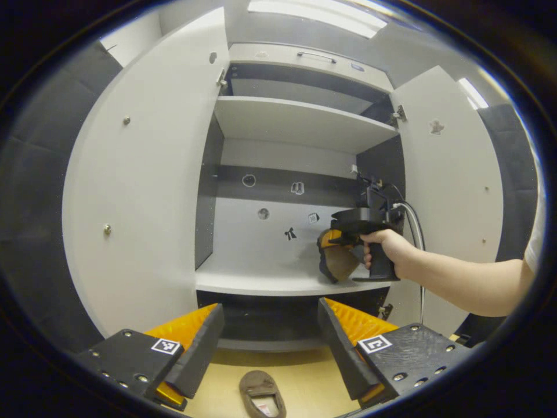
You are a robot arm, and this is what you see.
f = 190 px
The surface at <185, 342> is at a depth of 0.069 metres.
Of the surface at <260, 134> and the surface at <382, 229>, the more remote from the camera is the surface at <260, 134>.
Measured point to point, the surface at <270, 338> and the surface at <228, 235> are 0.411 metres apart.
Taking depth into account, the surface at <216, 244> and the surface at <243, 286> are 0.305 metres apart.
